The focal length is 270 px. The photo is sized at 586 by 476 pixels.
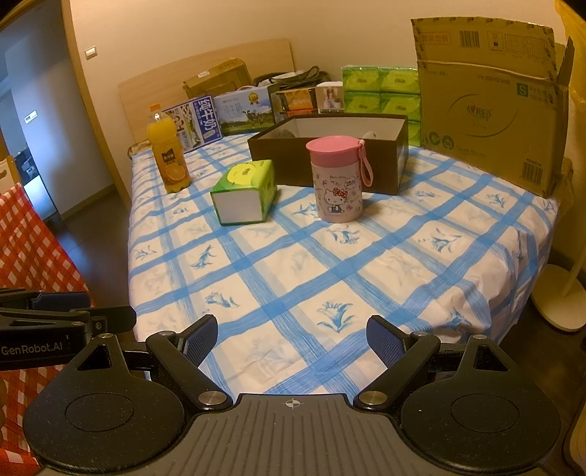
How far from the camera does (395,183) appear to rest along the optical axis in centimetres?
50.7

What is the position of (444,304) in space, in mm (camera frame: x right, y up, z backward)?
(191, -66, -302)

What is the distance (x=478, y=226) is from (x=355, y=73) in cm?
62.3

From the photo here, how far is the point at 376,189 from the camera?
21.03 inches

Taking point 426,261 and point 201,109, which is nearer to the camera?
point 426,261

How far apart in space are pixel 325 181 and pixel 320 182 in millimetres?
11

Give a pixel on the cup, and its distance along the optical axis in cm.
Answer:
(339, 179), 43.3 cm

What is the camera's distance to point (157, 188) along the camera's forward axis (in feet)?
2.666

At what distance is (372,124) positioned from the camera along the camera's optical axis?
0.664 meters

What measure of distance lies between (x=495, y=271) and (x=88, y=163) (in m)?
3.304

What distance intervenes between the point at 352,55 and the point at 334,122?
1.059 metres

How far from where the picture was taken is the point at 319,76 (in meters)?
1.548

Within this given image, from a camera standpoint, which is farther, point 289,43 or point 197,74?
point 289,43

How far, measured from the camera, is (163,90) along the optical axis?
4.834ft

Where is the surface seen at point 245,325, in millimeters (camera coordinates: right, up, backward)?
(-59, -94, -338)

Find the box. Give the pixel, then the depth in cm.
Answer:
[281, 157], 58.9 cm

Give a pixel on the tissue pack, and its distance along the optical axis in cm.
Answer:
(244, 192), 48.6 cm

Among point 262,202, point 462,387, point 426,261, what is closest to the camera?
point 462,387

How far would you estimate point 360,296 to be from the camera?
0.347m

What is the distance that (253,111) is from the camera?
1066mm
